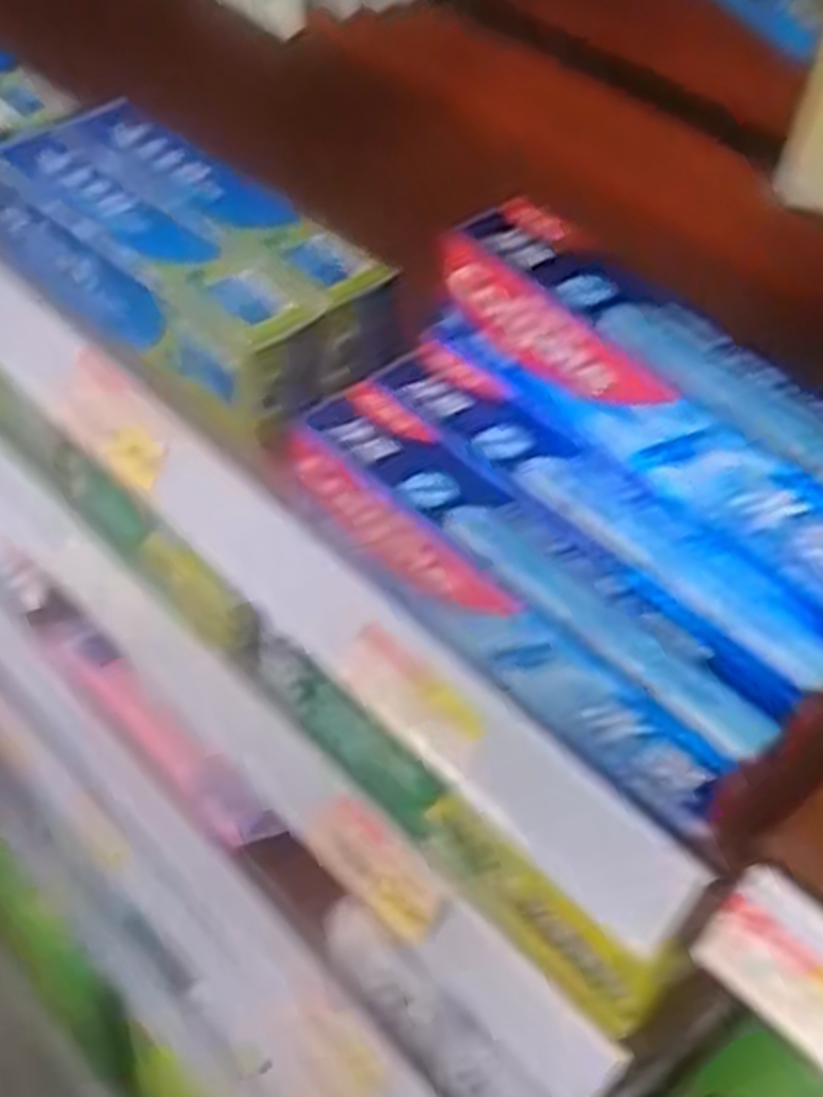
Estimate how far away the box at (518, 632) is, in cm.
45.7
